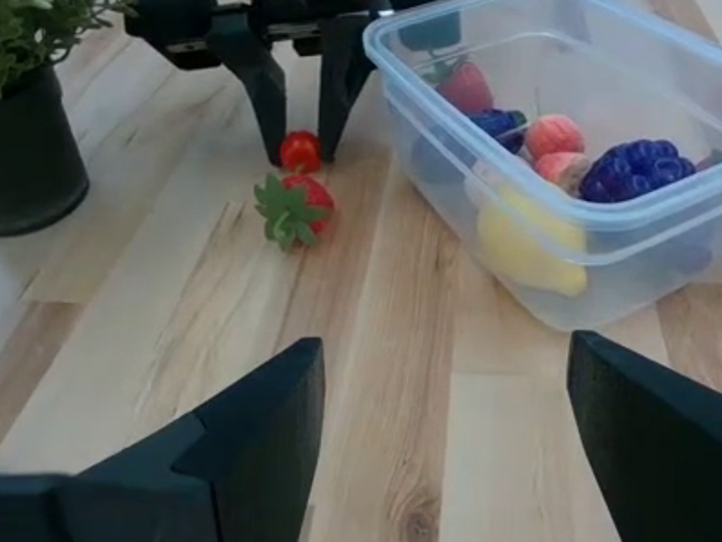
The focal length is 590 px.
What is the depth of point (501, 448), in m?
0.216
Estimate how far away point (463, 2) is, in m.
0.294
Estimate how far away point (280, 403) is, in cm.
7.8
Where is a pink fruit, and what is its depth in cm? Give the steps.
Location: (554, 135)
Opposite edges: (525, 139), (579, 130)
Apparent size = sqrt((579 - 525)^2 + (139 - 130)^2) = 55 px
True size ≈ 2.8 cm
Distance from the camera = focal length * true size / apparent size = 590 * 2.8 / 55 = 30.0 cm
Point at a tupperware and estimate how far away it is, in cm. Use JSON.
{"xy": [583, 58], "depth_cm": 30.6}
